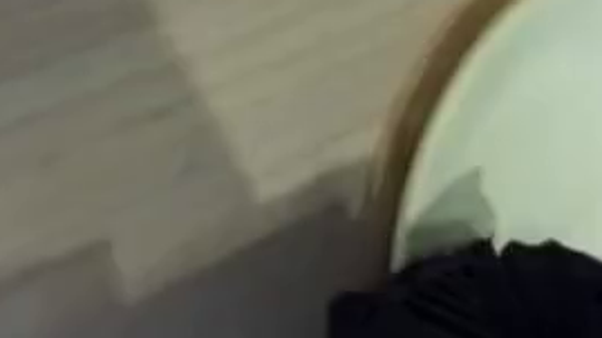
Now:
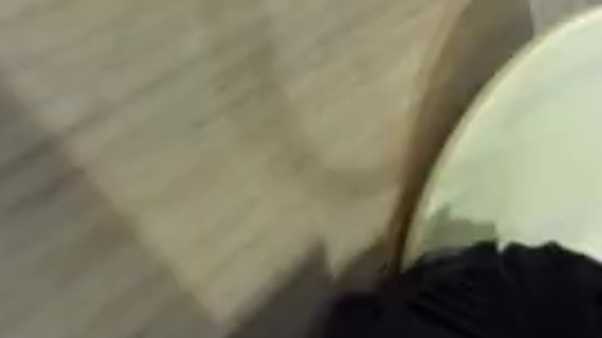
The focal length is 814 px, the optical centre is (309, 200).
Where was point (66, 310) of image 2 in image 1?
[99, 63]
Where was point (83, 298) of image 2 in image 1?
[116, 59]
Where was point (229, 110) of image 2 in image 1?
out of view
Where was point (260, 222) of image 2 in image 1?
[301, 40]
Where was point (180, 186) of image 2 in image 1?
out of view
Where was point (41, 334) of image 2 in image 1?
[76, 77]
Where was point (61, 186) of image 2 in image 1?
out of view
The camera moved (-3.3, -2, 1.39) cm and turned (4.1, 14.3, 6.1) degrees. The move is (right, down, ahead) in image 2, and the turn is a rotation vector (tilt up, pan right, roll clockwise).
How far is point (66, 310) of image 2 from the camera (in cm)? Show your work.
In image 1: (99, 63)
Lens distortion: small
With the camera's turn undone = (99, 63) rotated by (-4.1, -14.3, -6.1) degrees = (-147, 148)
Disparity in x = -147 - 66 = -213 px
Pixels from centre = -147 - 309 = -456 px
Depth = (focal length * move right - pixels from centre * move ahead) / disparity = (814 * (-3.3) - (-456) * 1.39) / (-213) = (-2686.2 - (-633.84)) / (-213) = -2052.36 / (-213) = 9.6 cm
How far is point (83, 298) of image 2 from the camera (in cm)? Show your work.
In image 1: (116, 59)
Lens distortion: small
With the camera's turn undone = (116, 59) rotated by (-4.1, -14.3, -6.1) degrees = (-127, 142)
Disparity in x = -127 - 83 = -210 px
Pixels from centre = -127 - 309 = -436 px
Depth = (focal length * move right - pixels from centre * move ahead) / disparity = (814 * (-3.3) - (-436) * 1.39) / (-210) = (-2686.2 - (-606.04)) / (-210) = -2080.16 / (-210) = 9.9 cm
